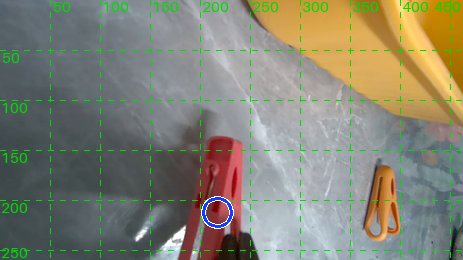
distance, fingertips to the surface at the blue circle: 2.3 cm
